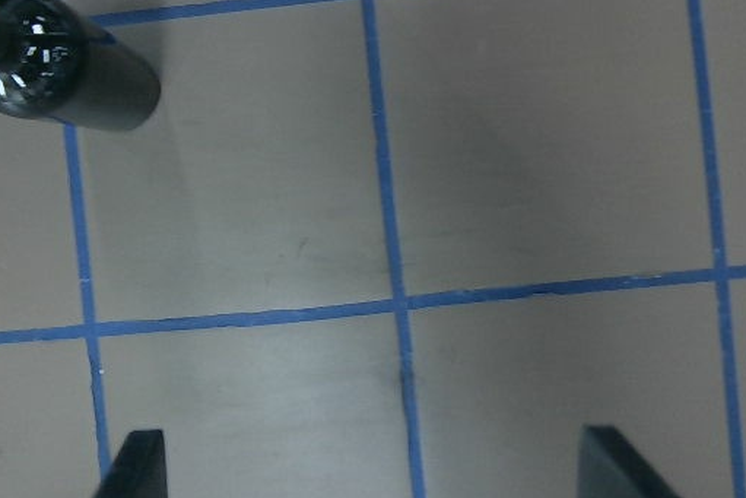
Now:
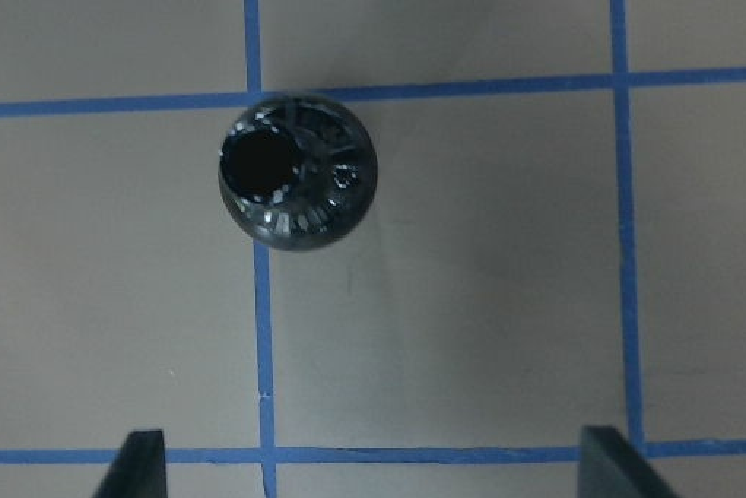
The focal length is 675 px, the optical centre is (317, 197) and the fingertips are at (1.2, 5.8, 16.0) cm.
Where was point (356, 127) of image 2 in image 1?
[76, 22]
